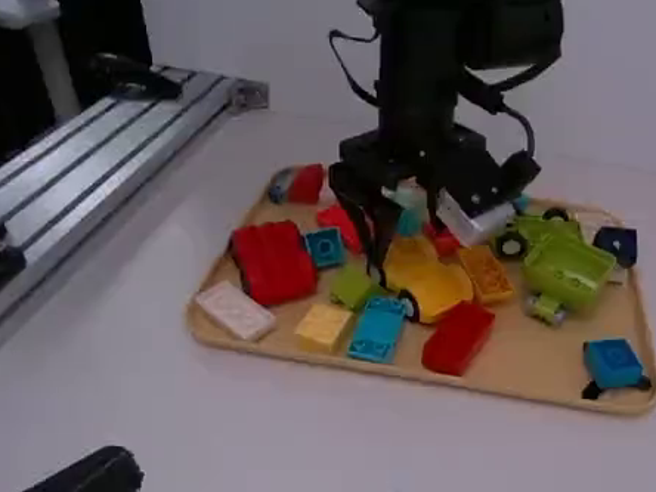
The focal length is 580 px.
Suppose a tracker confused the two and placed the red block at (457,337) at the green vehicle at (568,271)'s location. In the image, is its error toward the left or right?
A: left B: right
B
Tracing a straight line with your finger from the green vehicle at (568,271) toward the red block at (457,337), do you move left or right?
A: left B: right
A
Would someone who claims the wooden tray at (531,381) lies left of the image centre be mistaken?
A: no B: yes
B
